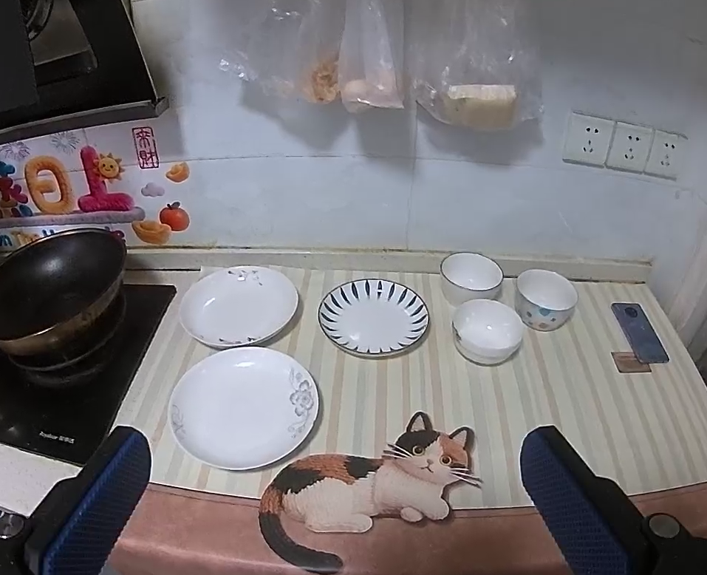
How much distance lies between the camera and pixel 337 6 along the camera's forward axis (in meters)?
0.504

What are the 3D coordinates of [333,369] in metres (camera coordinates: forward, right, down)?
(0.661, -0.029, 0.121)

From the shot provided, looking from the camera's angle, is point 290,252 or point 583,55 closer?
point 583,55

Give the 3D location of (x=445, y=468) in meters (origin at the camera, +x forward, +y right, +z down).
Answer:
(0.531, 0.118, 0.227)

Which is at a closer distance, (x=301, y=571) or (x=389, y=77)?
(x=301, y=571)

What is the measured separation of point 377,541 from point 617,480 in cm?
33.5

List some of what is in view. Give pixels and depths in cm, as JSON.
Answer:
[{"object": "stove", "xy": [35, 370], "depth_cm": 59.0}, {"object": "dotted bowl", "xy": [546, 299], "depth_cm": 72.6}, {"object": "dark wok", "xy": [49, 293], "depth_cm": 68.2}, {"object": "phone", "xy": [640, 332], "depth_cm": 70.8}, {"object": "blue-striped plate", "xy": [373, 316], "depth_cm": 75.1}, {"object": "bench", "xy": [588, 422], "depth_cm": 57.7}]

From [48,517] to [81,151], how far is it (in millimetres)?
834

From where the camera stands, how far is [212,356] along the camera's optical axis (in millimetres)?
640

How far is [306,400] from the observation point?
605 mm

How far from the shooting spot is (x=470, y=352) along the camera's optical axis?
0.649m

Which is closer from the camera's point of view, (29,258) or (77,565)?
(77,565)

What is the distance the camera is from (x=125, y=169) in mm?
735

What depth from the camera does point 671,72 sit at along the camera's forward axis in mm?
567

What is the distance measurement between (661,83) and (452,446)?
0.682 meters

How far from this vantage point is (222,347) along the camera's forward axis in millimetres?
691

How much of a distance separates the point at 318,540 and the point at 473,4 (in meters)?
0.685

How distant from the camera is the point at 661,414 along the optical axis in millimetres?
573
